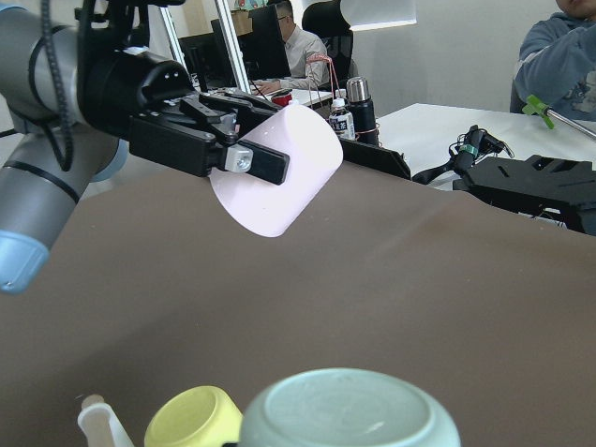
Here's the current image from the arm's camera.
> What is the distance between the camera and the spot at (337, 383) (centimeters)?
27.8 cm
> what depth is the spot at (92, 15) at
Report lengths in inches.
12.1 in
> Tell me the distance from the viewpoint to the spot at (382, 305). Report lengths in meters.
0.567 m
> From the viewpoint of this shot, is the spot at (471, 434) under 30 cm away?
No
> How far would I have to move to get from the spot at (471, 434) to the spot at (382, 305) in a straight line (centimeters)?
20.2 cm
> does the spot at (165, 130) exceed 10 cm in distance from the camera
Yes
